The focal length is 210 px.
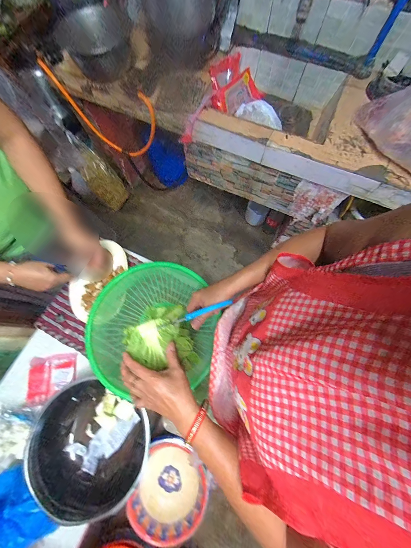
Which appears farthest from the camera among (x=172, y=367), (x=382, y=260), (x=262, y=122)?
(x=262, y=122)

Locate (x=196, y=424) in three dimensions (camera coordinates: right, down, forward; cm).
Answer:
(-1.4, 23.8, 32.7)

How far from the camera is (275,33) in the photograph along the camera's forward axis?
865 mm

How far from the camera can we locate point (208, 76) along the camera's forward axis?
2.725ft

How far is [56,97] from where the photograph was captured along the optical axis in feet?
3.881

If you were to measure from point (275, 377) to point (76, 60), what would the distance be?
3.957 feet

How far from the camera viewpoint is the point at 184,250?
1469mm

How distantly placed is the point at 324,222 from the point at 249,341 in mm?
931

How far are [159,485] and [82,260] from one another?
80.6cm

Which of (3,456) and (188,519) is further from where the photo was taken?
(188,519)

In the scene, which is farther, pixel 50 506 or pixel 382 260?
pixel 50 506

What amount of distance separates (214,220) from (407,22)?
3.779 ft

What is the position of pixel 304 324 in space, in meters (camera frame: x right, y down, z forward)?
(0.110, 0.056, 0.229)

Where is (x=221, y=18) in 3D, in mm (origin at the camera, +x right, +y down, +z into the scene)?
(59, -979, 793)

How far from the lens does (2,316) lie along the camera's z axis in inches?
21.77

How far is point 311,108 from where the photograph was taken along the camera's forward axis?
1.010 m

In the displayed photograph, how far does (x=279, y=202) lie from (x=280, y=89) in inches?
20.67

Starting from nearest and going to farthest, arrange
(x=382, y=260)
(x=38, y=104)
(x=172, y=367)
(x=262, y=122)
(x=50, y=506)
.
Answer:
1. (x=382, y=260)
2. (x=172, y=367)
3. (x=50, y=506)
4. (x=262, y=122)
5. (x=38, y=104)

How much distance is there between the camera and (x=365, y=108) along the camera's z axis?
0.701 meters

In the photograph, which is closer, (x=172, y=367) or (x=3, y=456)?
(x=172, y=367)

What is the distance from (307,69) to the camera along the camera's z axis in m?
0.867

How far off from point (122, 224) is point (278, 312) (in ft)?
4.488

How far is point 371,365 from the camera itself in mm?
149
